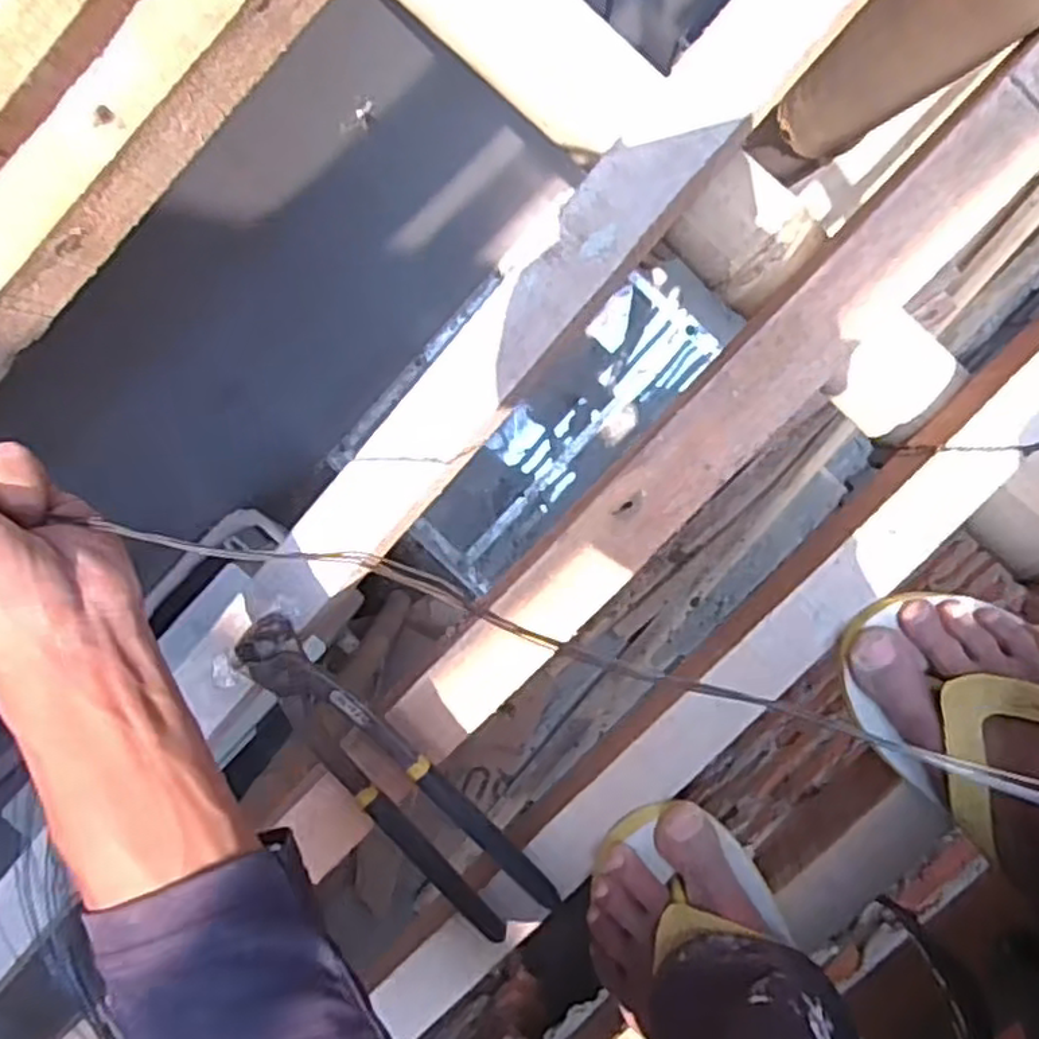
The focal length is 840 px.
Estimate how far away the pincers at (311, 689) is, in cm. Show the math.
Opposite edges: (257, 619), (550, 910)
Actual size ≈ 21.7 cm
Size in pixels = √((550 - 257)² + (910 - 619)²) = 413 px
Distance from the camera = focal length · actual size / size in pixels = 840 · 21.7 / 413 = 44.1 cm
